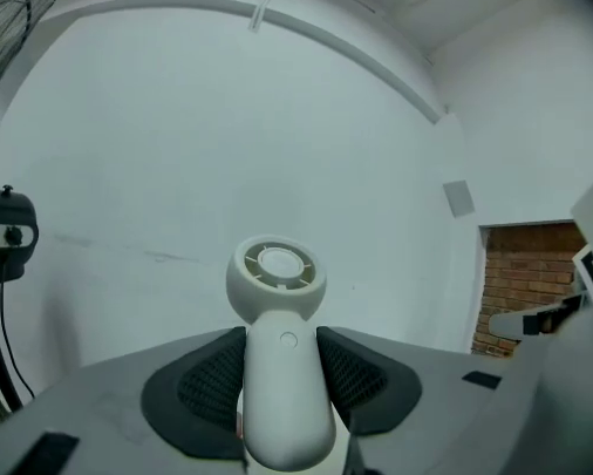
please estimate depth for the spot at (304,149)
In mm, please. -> 506 mm from the camera.
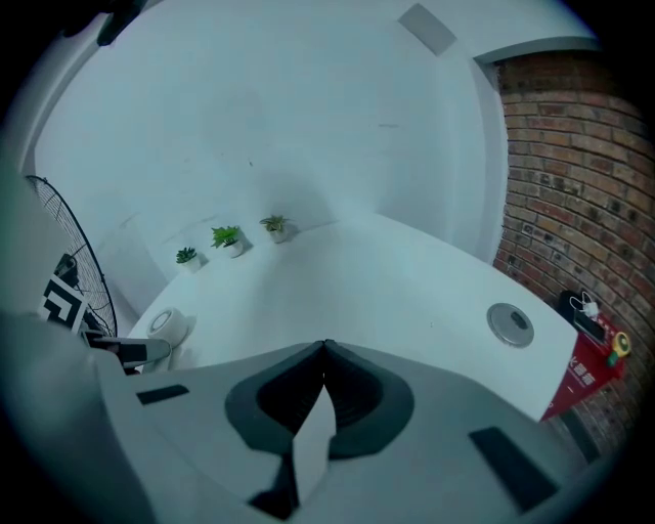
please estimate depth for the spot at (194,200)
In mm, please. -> 382 mm from the camera.
